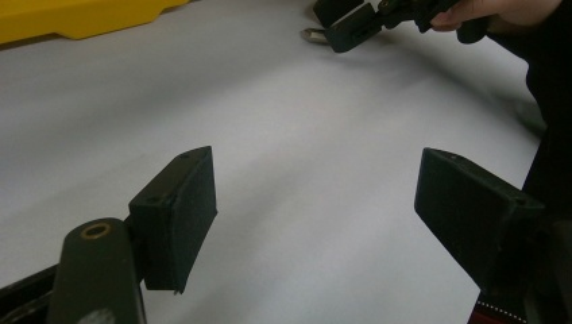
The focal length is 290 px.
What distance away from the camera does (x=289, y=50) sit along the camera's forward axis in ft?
0.760

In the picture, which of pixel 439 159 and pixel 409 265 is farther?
pixel 409 265

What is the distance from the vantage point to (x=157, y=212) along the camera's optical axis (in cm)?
6.3

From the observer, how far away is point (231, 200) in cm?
15.8

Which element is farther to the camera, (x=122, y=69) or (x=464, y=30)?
(x=464, y=30)

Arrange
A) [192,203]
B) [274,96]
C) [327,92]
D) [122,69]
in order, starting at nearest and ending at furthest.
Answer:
[192,203], [122,69], [274,96], [327,92]

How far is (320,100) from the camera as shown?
21.8 centimetres

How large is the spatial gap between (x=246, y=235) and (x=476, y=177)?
0.108 metres

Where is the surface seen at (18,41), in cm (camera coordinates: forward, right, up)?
(15.7, -14.5, 6.5)

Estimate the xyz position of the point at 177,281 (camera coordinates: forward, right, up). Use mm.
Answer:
(70, -26, -29)

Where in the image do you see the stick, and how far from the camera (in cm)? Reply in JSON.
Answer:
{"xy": [310, 33], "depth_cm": 24.3}

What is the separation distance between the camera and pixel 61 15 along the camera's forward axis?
153 mm

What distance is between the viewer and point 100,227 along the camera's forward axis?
64 millimetres

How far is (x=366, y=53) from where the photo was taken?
0.873 ft

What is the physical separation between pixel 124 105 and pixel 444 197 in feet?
0.530

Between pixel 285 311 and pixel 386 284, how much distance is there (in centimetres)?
6.3

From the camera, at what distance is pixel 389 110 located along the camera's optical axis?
0.788 ft

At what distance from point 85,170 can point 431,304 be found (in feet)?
0.655
